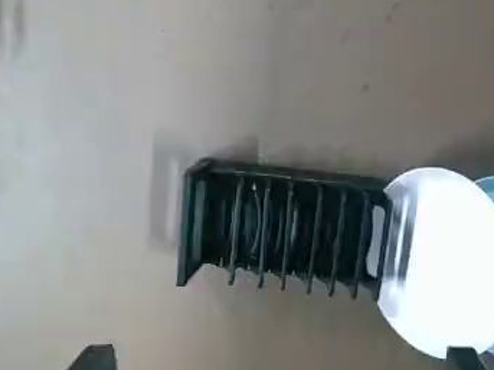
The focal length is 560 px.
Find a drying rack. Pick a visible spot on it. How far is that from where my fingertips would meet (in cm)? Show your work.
Where the fingertips would meet: at (285, 351), depth ≈ 15.6 cm
Drying rack: at (284, 228), depth ≈ 59.4 cm
Ahead = object depth − fingertip depth = 59.4 − 15.6 = 43.8 cm
Right of the fingertips ≈ -2.5 cm
Down from the fingertips ≈ 2.2 cm
Straight-line distance = √(ahead² + right² + down²) = √(43.8² + (-2.5)² + 2.2²) = 43.9 cm
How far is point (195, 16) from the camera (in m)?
0.590
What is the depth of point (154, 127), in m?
0.611
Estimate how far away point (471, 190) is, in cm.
52.7
